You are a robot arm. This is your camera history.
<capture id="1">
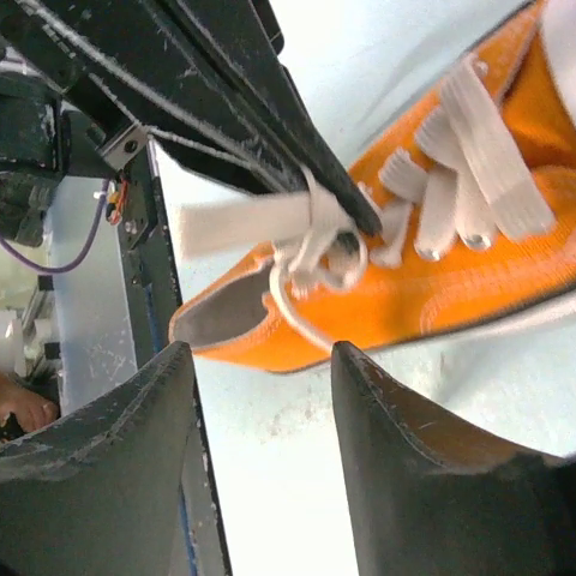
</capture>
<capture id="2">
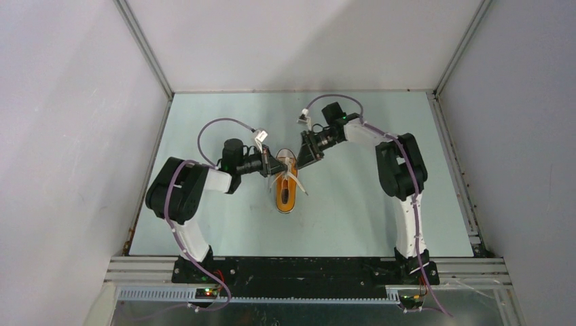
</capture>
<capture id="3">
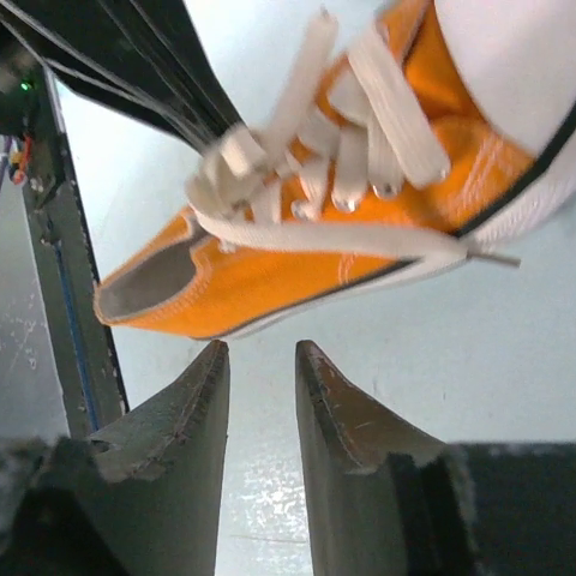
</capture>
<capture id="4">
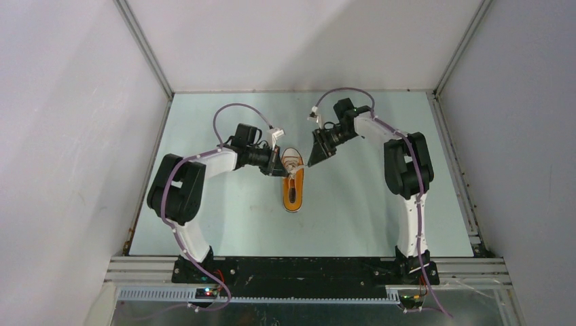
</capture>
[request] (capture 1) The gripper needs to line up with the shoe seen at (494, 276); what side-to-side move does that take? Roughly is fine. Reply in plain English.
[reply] Probably 3 inches right.
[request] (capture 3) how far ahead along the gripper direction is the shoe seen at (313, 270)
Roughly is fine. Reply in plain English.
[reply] Estimated 2 inches.
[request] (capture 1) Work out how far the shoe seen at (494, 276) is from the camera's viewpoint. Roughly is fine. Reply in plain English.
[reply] I'd say 6 inches.
